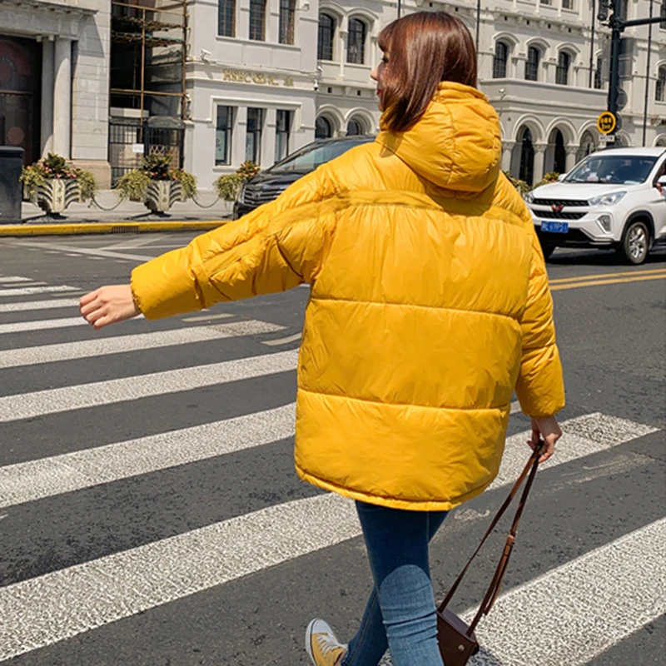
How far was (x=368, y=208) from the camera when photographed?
2.38 m

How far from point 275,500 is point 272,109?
106ft

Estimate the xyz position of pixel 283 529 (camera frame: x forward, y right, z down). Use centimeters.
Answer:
(439, -21, 84)

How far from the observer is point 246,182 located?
18.4 m

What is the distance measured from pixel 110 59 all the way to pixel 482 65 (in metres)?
16.2

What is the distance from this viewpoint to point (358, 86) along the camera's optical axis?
38688 mm

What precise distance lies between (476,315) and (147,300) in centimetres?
77

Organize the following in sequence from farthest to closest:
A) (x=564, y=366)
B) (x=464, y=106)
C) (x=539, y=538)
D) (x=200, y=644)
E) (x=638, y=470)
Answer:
(x=564, y=366), (x=638, y=470), (x=539, y=538), (x=200, y=644), (x=464, y=106)

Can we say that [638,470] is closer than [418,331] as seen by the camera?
No

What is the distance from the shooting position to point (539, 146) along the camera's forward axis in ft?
145

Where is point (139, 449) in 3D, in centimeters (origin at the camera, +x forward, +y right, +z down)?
(548, -103, 62)

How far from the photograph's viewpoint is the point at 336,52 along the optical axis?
3841 centimetres

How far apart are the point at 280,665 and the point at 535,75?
45.6m

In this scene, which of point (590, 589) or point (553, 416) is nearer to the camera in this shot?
point (553, 416)

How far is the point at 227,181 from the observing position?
79.6ft

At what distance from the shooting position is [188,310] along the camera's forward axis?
254 centimetres

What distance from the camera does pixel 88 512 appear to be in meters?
4.52

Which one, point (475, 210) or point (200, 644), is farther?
point (200, 644)

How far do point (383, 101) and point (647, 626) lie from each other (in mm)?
2197

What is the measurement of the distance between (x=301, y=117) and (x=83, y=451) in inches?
1275

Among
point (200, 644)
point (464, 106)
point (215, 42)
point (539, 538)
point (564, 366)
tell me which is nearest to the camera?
point (464, 106)

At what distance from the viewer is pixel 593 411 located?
667 centimetres

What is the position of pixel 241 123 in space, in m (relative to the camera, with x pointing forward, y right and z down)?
(35.06, -3.12, -7.10)
